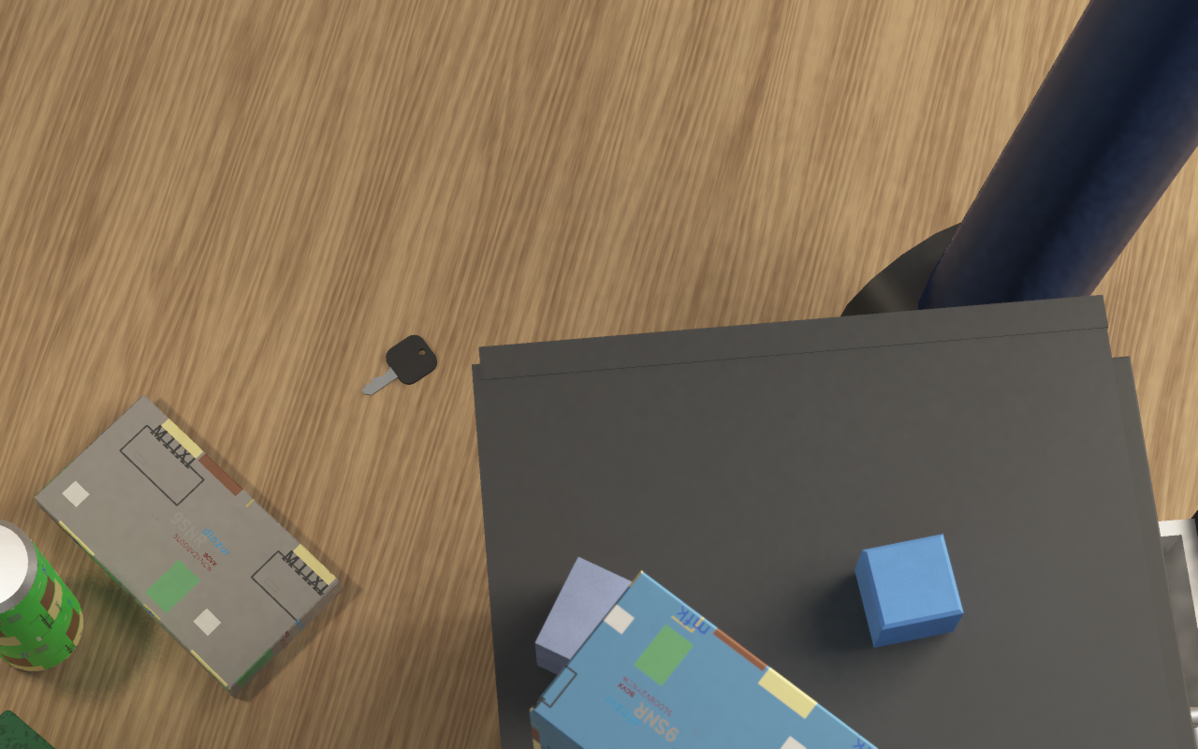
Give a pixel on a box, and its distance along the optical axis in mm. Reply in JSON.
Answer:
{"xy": [189, 545], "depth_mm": 1436}

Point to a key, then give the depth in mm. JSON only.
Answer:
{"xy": [404, 364], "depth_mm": 1492}

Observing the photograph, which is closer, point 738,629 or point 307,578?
point 738,629

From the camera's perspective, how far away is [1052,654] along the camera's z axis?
39.28 inches

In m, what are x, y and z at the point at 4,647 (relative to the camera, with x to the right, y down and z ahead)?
(-0.324, 0.148, 1.376)

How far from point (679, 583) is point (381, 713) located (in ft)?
1.50

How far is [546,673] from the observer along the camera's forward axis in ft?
3.27

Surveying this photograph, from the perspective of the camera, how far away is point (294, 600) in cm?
142.5

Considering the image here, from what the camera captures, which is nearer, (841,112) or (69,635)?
(69,635)

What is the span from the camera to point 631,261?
59.74 inches

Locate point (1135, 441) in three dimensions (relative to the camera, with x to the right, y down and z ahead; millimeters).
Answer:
(222, 28, 1045)

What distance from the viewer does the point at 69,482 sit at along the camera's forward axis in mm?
1448

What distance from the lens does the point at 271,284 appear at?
1.51 meters

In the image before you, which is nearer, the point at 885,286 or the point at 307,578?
the point at 885,286

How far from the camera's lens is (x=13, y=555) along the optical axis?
1317 mm

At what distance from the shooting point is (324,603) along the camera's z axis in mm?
1437

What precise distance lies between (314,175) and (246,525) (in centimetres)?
23.0

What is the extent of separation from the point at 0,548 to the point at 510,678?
42.7 centimetres

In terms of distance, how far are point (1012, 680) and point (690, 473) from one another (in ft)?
0.50
